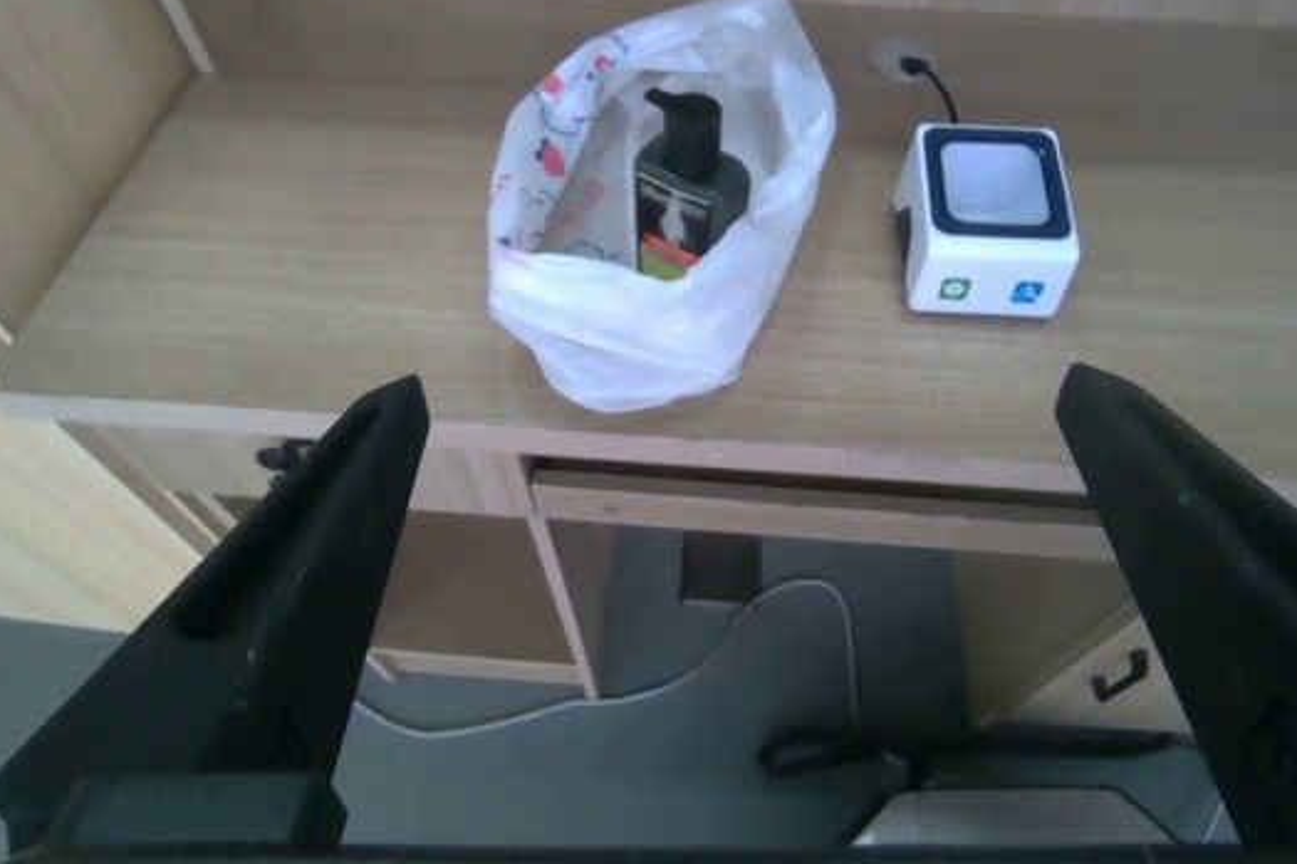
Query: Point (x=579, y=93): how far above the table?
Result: approximately 0.047 m
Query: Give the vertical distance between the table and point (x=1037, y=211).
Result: approximately 0.058 m
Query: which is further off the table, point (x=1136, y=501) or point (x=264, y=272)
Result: point (x=1136, y=501)
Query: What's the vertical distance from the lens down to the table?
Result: approximately 0.401 m
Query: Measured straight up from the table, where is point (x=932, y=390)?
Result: approximately 0.000 m
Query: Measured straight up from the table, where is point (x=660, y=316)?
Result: approximately 0.074 m
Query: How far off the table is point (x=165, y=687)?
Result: approximately 0.324 m
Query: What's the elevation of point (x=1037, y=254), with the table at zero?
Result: approximately 0.052 m
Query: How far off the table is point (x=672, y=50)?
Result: approximately 0.049 m
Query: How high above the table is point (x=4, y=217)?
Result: approximately 0.033 m
